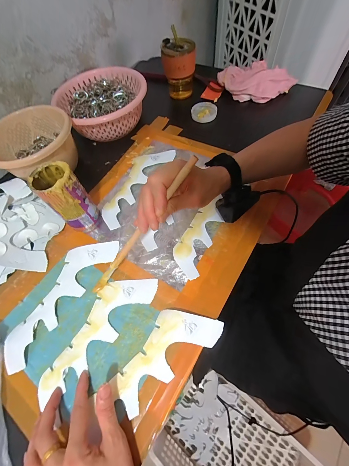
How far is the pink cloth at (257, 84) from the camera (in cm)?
52.1
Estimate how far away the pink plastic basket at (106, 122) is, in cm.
51.3
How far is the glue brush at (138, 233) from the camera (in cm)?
28.4
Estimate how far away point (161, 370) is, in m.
0.280
